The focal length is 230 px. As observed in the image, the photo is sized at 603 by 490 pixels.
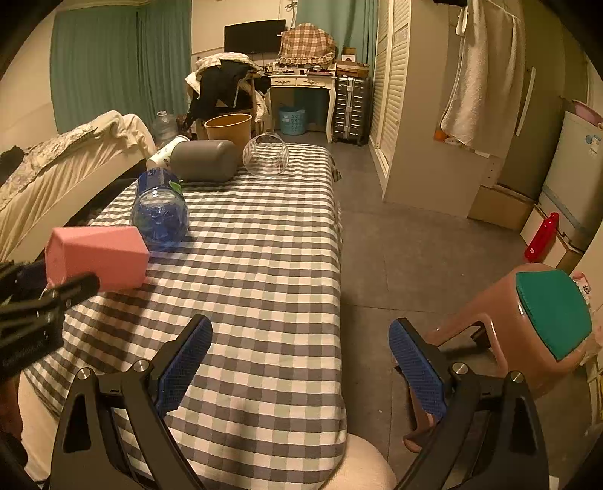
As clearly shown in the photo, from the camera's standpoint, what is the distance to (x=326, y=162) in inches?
16.54

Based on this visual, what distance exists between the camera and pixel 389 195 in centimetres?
129.8

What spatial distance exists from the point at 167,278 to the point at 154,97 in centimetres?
381.5

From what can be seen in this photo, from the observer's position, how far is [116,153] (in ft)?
3.336

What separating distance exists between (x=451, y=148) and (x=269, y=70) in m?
1.975

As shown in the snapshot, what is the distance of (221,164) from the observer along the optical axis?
1.056 feet

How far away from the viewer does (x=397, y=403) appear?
1.825ft

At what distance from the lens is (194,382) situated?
5.42 inches

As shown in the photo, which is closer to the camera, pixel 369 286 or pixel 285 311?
pixel 285 311

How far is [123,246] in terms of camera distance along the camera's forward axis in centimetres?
16.2

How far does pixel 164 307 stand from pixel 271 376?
11.7 centimetres

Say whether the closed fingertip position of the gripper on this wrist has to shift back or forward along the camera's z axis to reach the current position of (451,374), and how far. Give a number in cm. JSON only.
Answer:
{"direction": "back", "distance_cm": 6.7}

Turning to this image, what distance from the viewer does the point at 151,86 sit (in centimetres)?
224.3

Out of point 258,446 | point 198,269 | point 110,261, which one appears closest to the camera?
point 258,446

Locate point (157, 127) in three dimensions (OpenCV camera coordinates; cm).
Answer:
(-169.1, -146.8, 204.5)

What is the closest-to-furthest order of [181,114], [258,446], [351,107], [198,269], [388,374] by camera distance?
[258,446] → [198,269] → [388,374] → [351,107] → [181,114]

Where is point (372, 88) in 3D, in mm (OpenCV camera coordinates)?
(763, -1772, 1948)

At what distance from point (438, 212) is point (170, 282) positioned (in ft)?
4.934

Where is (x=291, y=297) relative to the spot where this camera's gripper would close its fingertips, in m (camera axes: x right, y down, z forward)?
(-0.010, 0.002, 0.069)

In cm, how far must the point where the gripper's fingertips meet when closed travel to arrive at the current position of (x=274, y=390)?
6.2

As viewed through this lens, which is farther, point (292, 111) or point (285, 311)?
point (292, 111)

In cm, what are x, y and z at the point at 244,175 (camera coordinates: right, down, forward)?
(-9.7, -13.1, 37.2)

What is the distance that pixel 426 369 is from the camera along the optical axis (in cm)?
7.0

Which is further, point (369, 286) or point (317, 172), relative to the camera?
point (369, 286)

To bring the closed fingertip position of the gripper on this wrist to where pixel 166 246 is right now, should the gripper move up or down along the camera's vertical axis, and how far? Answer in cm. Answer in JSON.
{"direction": "up", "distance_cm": 4.5}

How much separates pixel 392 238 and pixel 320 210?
3.006 ft

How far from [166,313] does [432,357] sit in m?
0.203
